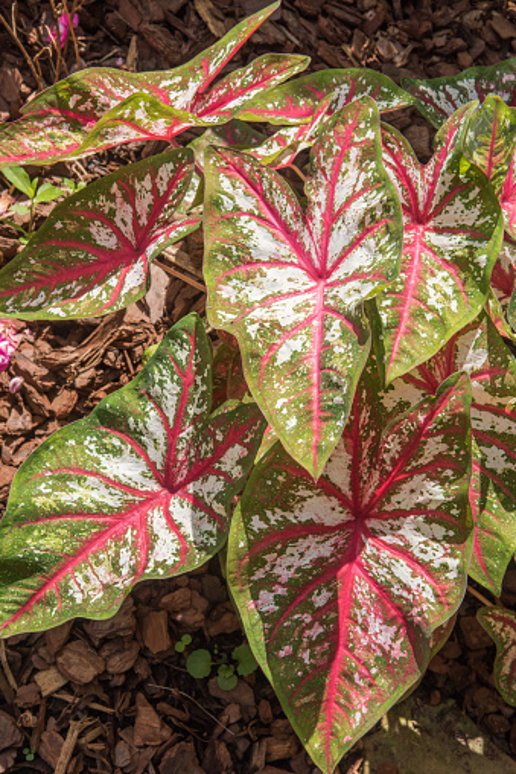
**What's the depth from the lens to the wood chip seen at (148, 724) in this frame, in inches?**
It's roughly 26.1 inches from the lens.

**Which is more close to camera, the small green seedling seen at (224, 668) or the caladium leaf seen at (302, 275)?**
Closer: the caladium leaf

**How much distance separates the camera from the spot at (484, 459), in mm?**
Depth: 598 millimetres.

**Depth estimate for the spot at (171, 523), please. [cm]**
Somewhere near 57.5 centimetres.

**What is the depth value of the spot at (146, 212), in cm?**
60.8 centimetres or so.

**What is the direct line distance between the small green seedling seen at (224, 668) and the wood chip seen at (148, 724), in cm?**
6.5 centimetres

